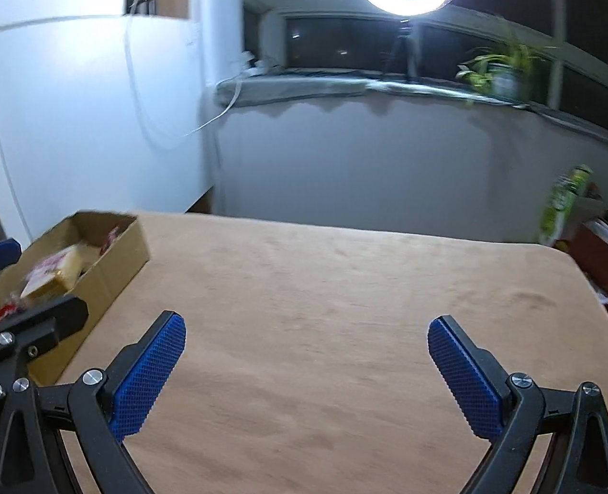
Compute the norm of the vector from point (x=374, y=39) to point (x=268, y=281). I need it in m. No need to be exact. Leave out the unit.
1.43
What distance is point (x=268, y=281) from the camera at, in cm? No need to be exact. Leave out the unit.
35
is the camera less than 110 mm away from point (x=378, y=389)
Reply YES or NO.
NO
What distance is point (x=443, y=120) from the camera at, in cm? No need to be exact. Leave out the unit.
68
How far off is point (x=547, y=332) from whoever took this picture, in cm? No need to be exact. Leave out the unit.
25
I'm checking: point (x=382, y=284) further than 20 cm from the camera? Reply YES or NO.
YES
